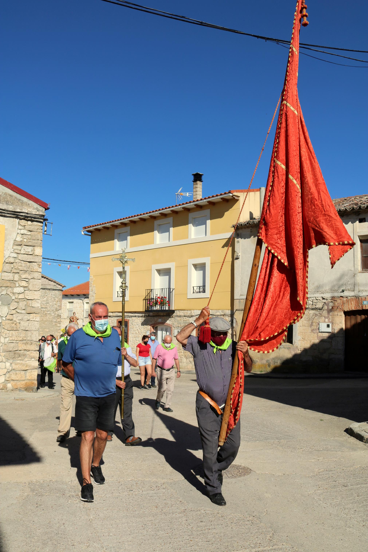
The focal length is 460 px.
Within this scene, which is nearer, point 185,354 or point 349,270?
point 349,270

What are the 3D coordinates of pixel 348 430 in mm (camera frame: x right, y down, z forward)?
(2799, 2622, 7848)

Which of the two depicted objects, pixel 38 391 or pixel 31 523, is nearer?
pixel 31 523

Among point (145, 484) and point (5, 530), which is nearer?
point (5, 530)

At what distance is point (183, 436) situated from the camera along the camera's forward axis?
7.50 meters

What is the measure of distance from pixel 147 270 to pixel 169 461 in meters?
21.0

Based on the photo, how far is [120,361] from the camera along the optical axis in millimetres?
5781

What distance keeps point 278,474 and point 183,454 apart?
143cm

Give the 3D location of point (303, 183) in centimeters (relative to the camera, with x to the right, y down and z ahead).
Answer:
(126, -97, 487)

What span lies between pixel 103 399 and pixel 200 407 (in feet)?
3.37

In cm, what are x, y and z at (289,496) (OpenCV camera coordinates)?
(108, 227, 475)

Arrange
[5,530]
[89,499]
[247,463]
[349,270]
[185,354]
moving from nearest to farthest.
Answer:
1. [5,530]
2. [89,499]
3. [247,463]
4. [349,270]
5. [185,354]

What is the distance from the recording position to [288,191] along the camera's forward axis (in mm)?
4883

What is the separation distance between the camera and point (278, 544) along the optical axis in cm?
363

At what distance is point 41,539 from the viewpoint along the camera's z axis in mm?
3621

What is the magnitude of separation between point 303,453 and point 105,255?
79.1ft

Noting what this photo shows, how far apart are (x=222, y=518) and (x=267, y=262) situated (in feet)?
8.20

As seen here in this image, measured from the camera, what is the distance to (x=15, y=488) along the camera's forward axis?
4789 mm

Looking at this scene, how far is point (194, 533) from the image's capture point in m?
3.80

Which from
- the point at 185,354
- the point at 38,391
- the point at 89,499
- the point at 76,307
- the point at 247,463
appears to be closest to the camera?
the point at 89,499

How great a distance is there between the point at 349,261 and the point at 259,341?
1494cm

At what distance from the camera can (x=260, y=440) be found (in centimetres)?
725

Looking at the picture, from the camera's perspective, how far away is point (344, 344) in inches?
734
